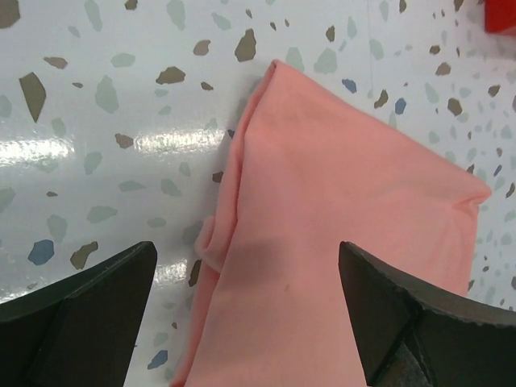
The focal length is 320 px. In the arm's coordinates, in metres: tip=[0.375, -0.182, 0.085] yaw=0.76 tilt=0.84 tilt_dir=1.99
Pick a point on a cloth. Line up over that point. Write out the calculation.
Cloth: at (319, 175)
Where the gripper would land: (219, 229)
Gap right in the image ≈ 0.080 m
Gap up in the image ≈ 0.035 m
Image right, in the arm's axes = (cos(yaw), sin(yaw)) = (cos(0.76), sin(0.76)) = (0.725, 0.689)
Image up, in the arm's axes = (-sin(yaw), cos(yaw)) = (-0.689, 0.725)
Move = gap right · image right + gap up · image up = 0.080 · (0.725, 0.689) + 0.035 · (-0.689, 0.725) = (0.034, 0.080) m
New position = tip + move = (0.375, -0.182) + (0.034, 0.080) = (0.409, -0.102) m
Distance to move = √(0.034² + 0.080²) = 0.087 m
Already lined up (within 0.02 m)? 0.087 ≥ 0.02, so no
